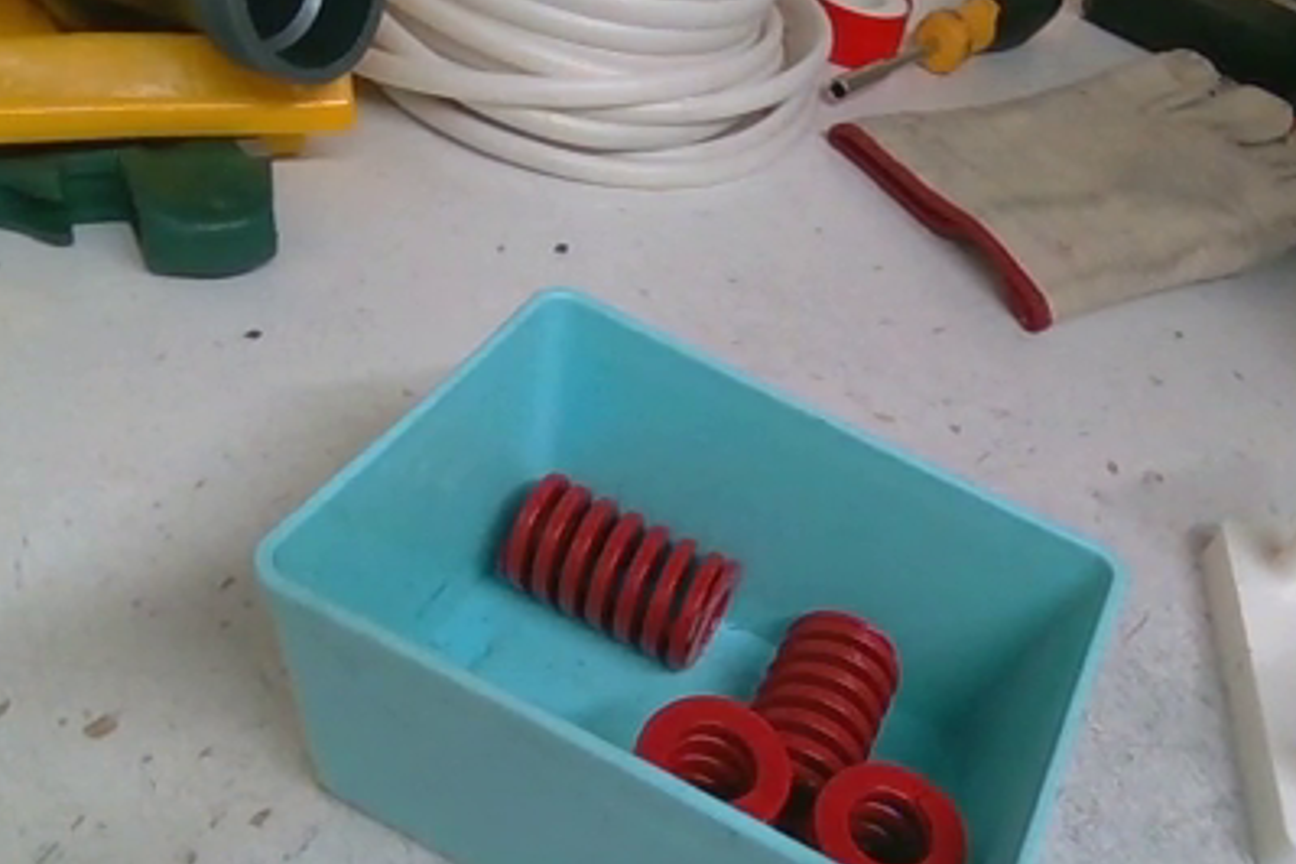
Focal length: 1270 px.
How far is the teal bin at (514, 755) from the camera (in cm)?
22.6
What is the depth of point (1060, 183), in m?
0.501
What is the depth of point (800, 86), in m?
0.471
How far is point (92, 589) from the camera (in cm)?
28.6
